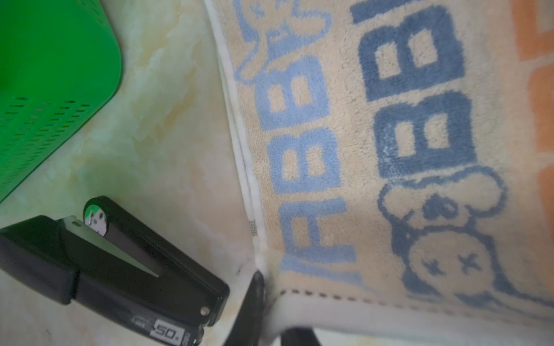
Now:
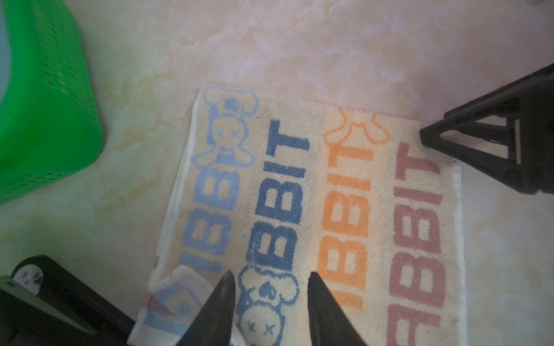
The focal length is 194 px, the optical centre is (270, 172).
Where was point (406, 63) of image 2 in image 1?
out of view
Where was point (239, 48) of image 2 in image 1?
out of view
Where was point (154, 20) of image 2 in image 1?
out of view
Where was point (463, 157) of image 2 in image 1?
out of view
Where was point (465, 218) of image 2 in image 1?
out of view
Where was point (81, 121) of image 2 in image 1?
[77, 19]
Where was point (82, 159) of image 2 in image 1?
[101, 80]
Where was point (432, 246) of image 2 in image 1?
out of view
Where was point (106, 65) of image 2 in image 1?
out of view
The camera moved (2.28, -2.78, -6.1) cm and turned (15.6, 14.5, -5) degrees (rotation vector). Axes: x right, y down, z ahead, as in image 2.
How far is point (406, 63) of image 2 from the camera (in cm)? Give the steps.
Same point in image 1: out of view, so can't triangulate
Estimated depth ≈ 21.2 cm
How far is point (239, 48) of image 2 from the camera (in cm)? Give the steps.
Same point in image 1: out of view, so can't triangulate
Estimated depth ≈ 22.3 cm
